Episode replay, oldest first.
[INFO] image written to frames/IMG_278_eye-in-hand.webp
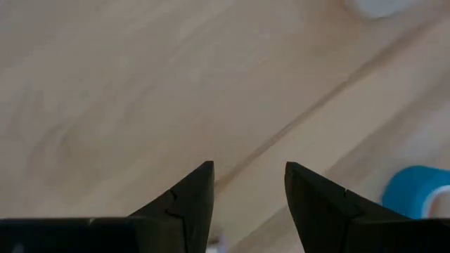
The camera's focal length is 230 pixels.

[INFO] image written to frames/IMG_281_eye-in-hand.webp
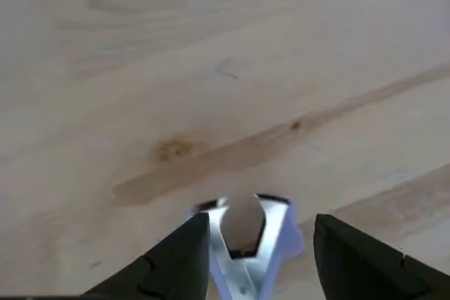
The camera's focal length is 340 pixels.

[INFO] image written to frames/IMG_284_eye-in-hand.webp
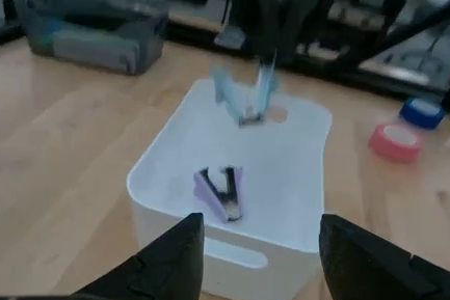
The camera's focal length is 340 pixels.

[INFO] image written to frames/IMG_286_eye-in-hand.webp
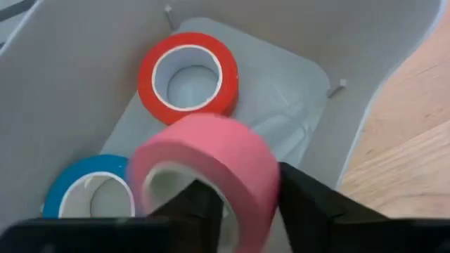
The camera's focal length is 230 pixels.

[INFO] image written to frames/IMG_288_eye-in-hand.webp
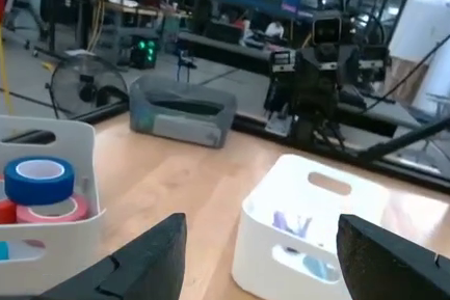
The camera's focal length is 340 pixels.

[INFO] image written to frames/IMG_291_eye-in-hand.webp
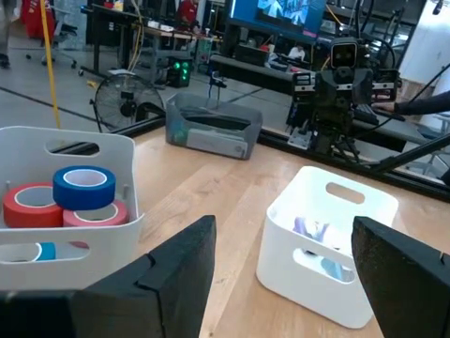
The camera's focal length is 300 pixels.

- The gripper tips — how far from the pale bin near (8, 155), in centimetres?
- approx. 35.2 cm
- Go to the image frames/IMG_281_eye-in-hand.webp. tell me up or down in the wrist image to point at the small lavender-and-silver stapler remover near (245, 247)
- down
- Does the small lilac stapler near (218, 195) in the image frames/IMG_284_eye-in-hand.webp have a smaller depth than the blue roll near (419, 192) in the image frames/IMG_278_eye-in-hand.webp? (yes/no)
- no
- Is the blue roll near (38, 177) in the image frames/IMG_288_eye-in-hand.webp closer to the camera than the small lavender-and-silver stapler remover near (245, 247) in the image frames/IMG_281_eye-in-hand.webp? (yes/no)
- no
